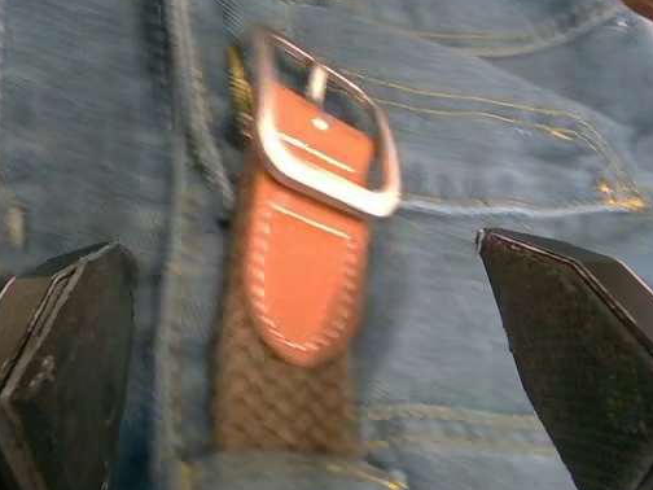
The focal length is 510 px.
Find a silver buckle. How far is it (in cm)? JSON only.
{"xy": [332, 188], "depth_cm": 12.2}
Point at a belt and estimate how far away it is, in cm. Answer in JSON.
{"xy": [306, 213], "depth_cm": 11.9}
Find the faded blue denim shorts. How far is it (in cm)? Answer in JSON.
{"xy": [527, 91], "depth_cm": 21.1}
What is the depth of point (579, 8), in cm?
23.6
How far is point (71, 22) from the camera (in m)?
0.127
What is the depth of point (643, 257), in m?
0.188
